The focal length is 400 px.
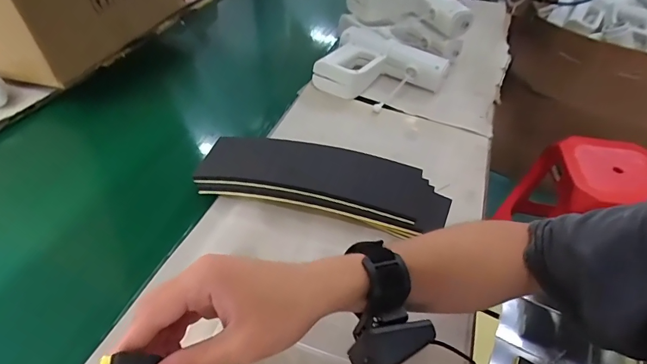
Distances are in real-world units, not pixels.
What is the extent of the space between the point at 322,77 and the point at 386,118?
13.6 centimetres

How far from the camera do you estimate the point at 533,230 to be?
0.378 meters

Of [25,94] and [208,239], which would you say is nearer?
[208,239]

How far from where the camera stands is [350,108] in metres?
0.711

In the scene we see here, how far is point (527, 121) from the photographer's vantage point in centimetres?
132.5

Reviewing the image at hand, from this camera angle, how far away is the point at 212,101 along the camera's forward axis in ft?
6.289

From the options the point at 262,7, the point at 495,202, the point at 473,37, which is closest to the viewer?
the point at 473,37

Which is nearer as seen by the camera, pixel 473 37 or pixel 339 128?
pixel 339 128

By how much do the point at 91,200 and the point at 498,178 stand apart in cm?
142.8

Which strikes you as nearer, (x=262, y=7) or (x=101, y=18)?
(x=101, y=18)

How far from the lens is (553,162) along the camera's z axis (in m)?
1.160

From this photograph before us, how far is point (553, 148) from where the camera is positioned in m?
1.117

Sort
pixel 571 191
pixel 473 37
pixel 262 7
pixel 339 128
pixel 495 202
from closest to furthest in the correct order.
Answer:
pixel 339 128
pixel 473 37
pixel 571 191
pixel 262 7
pixel 495 202

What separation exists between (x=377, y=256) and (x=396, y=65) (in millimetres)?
553

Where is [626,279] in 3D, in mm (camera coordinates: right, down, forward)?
(219, 71, 292)

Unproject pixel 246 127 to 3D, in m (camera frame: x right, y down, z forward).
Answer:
(-0.402, -0.283, 2.091)

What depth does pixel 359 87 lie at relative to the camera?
0.732m

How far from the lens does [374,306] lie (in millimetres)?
301

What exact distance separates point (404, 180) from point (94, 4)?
59.5 centimetres

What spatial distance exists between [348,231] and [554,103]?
1067 mm

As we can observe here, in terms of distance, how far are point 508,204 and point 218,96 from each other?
132.7cm

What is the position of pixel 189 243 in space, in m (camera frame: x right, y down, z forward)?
(-0.163, 0.075, 0.490)

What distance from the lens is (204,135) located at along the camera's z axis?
6.790ft
